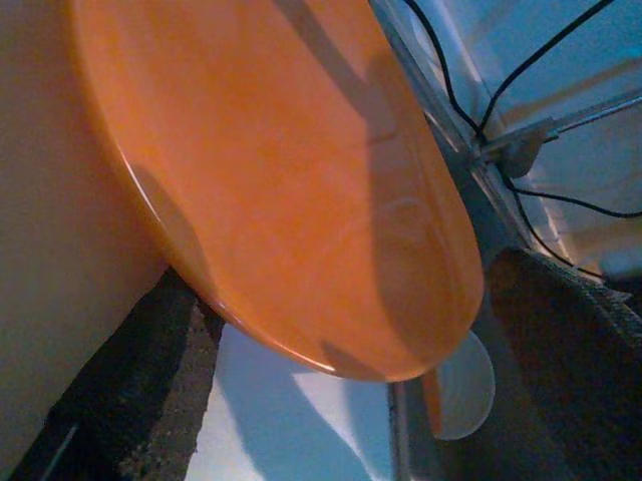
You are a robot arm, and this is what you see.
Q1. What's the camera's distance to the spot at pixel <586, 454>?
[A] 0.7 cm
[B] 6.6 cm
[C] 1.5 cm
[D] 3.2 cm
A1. B

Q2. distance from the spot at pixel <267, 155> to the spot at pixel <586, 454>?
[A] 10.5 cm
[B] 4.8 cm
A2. A

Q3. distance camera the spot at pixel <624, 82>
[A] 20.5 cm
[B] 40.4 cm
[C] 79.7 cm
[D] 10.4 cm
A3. B

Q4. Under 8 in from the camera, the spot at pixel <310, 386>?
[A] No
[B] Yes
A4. B

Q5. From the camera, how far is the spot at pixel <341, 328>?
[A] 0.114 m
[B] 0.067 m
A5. A

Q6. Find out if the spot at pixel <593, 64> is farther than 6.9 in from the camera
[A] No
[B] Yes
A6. B

